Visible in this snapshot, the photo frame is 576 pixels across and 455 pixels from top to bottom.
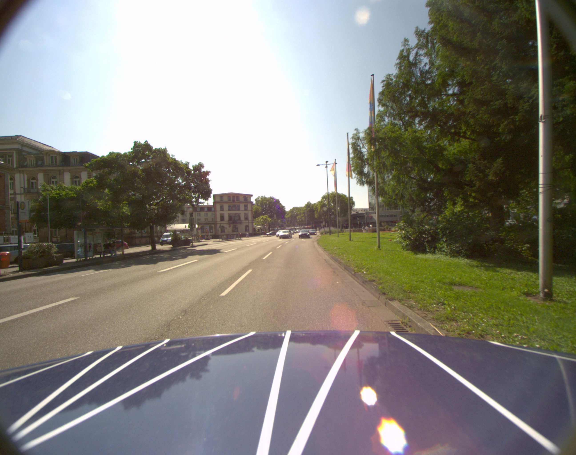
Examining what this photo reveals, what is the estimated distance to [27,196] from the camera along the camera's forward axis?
37.7m

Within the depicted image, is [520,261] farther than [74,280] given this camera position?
No

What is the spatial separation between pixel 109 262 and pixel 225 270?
10.4m

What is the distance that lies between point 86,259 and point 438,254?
2052 cm

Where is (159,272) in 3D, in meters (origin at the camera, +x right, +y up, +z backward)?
(-5.59, -1.83, -8.73)

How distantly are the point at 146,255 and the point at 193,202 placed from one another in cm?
718

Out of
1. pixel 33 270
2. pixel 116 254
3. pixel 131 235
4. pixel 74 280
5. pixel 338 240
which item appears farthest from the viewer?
pixel 131 235

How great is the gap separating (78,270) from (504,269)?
19.2 m

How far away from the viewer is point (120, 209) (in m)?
21.4

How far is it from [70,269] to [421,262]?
693 inches

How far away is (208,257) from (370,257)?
9637mm

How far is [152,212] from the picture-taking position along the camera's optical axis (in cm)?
1910

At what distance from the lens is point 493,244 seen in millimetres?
8865

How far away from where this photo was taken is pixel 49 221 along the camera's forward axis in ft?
88.6

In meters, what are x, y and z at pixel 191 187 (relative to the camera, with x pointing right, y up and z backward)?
(-9.61, 4.18, -19.88)

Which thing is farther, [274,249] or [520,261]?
[274,249]

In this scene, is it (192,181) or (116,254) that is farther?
(192,181)

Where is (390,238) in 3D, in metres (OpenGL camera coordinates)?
(9.76, -0.88, -19.52)

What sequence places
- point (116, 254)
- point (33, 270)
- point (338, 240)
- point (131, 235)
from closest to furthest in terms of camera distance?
1. point (33, 270)
2. point (116, 254)
3. point (338, 240)
4. point (131, 235)

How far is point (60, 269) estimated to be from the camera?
11190 millimetres

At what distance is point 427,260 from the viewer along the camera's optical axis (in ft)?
26.6

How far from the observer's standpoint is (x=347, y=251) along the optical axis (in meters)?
12.2

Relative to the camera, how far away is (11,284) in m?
8.54
